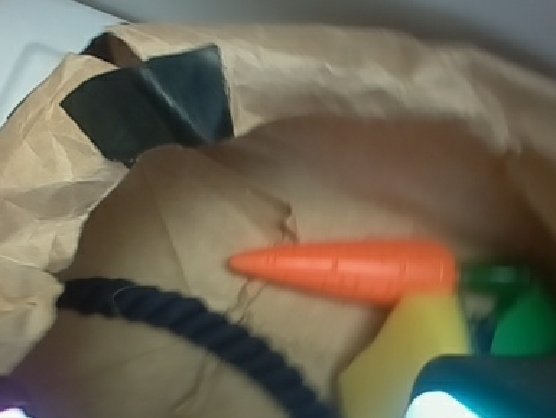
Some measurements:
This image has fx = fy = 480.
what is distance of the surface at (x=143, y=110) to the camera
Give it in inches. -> 4 in
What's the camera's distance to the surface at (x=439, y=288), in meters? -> 0.20 m
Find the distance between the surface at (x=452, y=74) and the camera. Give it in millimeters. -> 128 mm
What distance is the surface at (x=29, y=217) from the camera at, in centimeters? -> 11 cm
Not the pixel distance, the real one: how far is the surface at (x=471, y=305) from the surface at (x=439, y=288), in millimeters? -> 29 mm
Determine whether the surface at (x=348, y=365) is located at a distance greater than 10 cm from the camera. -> yes
